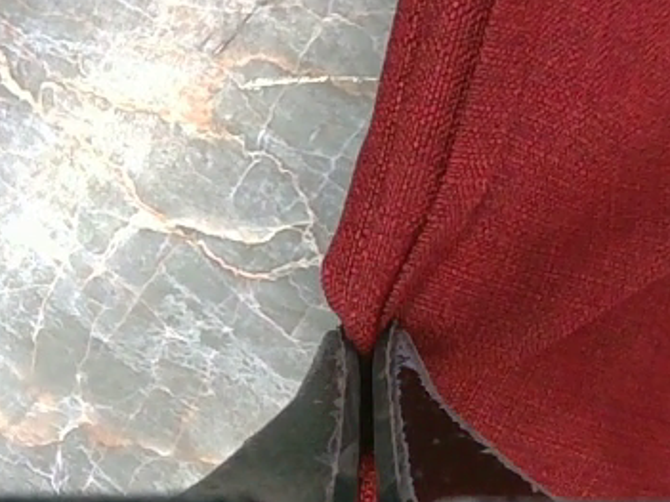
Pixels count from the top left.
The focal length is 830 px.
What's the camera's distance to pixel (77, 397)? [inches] Roughly 8 in.
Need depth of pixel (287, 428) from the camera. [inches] Roughly 4 in.
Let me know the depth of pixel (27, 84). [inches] Roughly 7 in.
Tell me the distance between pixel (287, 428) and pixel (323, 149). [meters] Roughly 0.10 m.
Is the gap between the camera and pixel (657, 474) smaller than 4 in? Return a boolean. False
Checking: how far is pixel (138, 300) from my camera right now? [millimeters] Roughly 194 mm.
